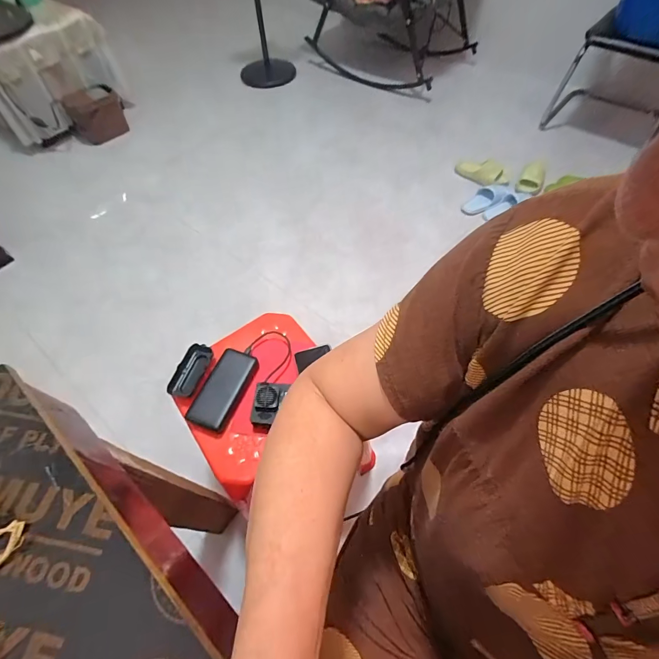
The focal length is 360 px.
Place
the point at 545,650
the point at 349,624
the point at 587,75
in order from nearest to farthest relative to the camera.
the point at 545,650 → the point at 349,624 → the point at 587,75

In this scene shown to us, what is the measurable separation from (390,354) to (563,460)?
0.378 feet

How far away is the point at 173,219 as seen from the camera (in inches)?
55.39

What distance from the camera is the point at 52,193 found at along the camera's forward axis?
1721 mm

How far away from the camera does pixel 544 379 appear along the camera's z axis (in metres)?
0.193

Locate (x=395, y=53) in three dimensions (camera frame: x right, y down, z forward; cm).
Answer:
(40.4, -167.9, 218.1)

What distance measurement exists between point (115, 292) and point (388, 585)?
1287mm

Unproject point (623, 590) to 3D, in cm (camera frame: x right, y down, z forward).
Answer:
(14.7, 13.0, 17.9)

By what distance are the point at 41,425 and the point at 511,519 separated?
14.70 inches

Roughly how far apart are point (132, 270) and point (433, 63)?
7.214 feet

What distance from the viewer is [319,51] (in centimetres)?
233.8

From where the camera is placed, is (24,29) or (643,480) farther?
(24,29)

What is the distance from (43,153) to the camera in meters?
1.699

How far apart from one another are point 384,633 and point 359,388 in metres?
0.317

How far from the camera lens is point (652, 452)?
158 millimetres

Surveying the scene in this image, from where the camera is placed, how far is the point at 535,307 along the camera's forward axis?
0.195m

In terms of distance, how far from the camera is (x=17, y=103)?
1538 mm

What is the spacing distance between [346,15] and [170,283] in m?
1.949

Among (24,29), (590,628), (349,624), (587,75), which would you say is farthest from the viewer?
(587,75)

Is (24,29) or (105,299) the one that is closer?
(105,299)

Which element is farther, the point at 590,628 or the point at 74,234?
the point at 74,234

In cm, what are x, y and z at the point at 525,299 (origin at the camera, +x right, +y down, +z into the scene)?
(10.9, -1.6, 19.9)

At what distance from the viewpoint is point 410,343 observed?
0.246 meters
